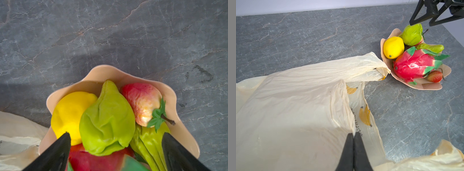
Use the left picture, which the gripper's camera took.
<question>Work out how much the end effector should move sideways and vertically to point at the peach wavy-edged plate at (99,71).</question>
<answer>2cm left, 3cm up.</answer>
<question>Determine whether the gripper is lined up with the wrinkled green fruit at (107,128) to a tolerance of 2cm. (yes/no)</question>
<answer>Yes.</answer>
<question>how far forward along the tool axis is the peach wavy-edged plate at (99,71) relative to the finger tips</question>
<answer>Around 8cm.</answer>
